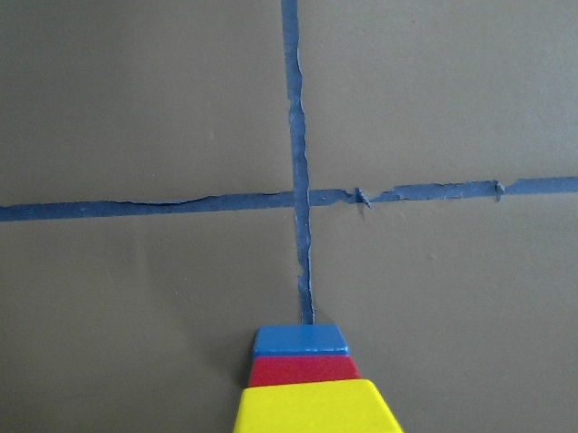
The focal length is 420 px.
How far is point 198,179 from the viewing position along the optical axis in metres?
0.264

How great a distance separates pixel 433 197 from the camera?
0.879ft

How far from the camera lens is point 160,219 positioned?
0.263m

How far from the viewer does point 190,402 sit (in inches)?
10.32

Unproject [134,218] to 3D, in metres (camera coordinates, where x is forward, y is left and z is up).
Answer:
(0.262, 0.095, -0.001)

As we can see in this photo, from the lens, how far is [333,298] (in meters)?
0.265

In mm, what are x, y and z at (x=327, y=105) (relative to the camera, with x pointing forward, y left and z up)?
(267, -24, 70)

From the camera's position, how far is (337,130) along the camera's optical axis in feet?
0.874

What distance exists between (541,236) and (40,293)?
316 millimetres

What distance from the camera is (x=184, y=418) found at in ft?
0.859

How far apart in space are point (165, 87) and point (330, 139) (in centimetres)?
10.7

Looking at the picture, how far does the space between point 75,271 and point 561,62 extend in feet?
1.098

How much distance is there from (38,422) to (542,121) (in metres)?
0.369

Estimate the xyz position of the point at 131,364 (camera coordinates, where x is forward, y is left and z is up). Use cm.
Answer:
(26.1, 9.7, -9.1)

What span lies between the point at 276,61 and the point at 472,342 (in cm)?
21.6

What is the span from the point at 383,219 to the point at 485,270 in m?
0.073

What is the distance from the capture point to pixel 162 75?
0.264 metres

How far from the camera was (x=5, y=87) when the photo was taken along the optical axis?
0.261m
